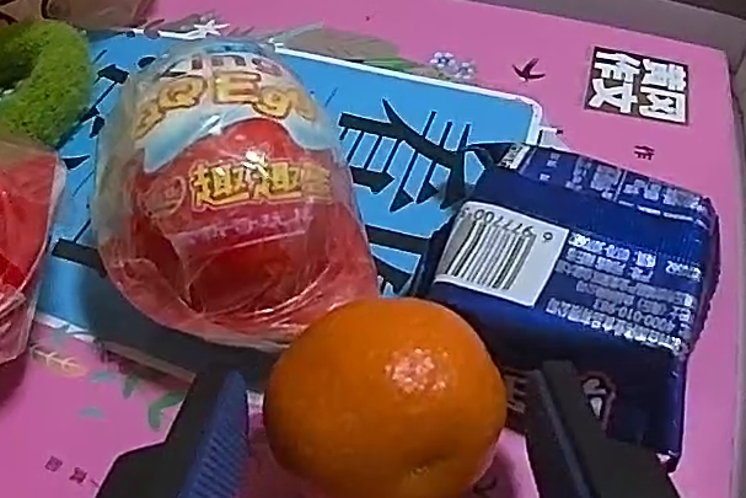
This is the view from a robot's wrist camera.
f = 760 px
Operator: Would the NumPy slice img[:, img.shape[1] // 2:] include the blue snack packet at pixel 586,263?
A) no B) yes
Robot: B
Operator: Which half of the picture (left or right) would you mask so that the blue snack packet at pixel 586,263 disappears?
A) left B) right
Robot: B
